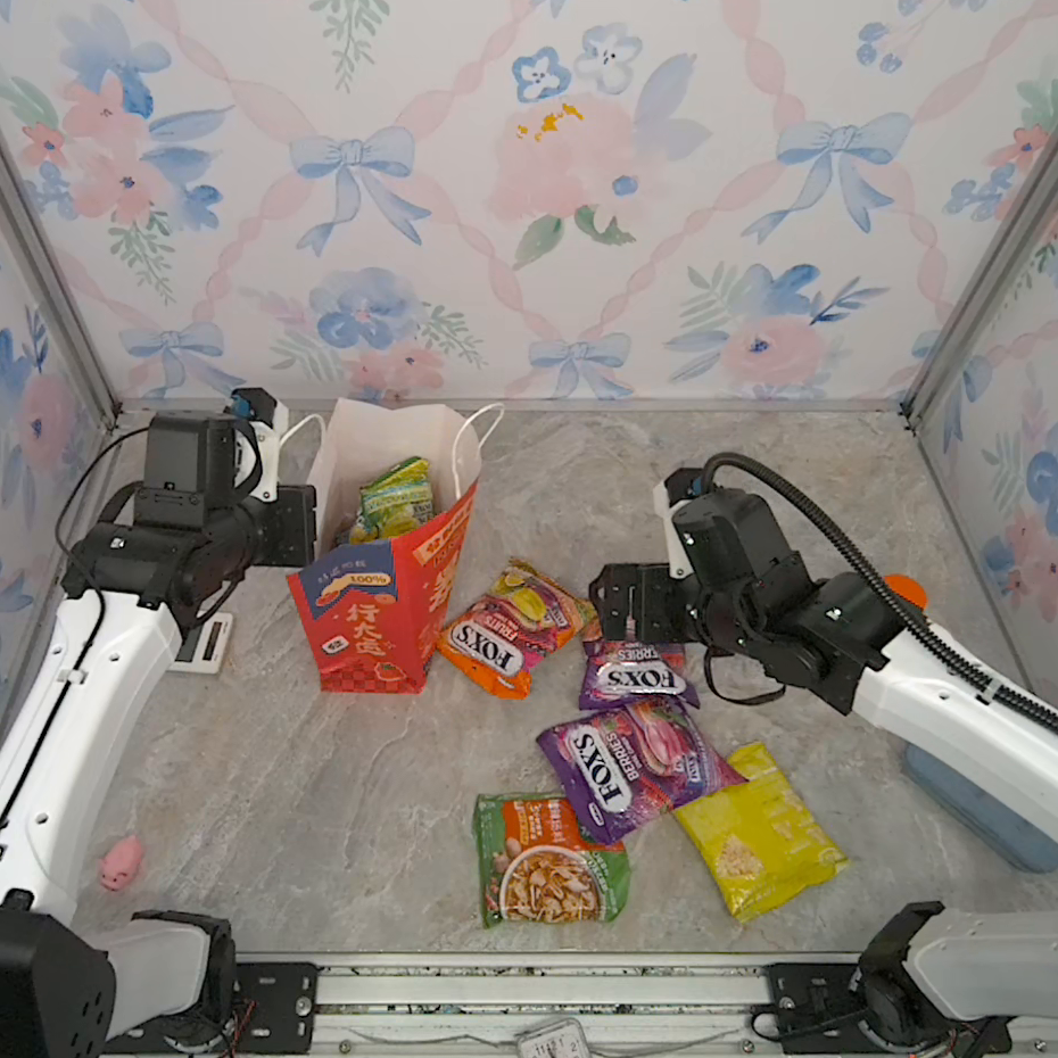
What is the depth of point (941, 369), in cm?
118.5
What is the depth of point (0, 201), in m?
0.97
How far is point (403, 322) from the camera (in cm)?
116.0
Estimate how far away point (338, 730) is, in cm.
92.1
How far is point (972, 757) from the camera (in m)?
0.49
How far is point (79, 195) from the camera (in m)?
1.01
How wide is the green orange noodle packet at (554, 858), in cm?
15.2
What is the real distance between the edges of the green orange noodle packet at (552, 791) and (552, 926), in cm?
12.2
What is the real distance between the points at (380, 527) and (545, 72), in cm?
52.1
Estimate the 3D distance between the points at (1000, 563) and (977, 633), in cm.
13.9
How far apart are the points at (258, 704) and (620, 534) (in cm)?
48.9
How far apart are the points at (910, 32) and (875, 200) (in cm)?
19.5
